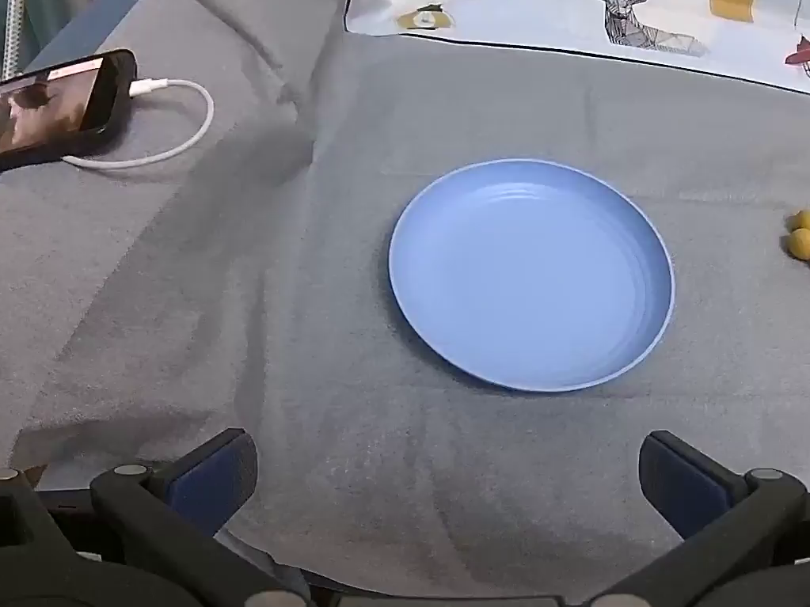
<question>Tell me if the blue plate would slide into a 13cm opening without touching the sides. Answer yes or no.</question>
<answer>no</answer>
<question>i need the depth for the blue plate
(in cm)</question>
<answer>Roughly 41cm.</answer>
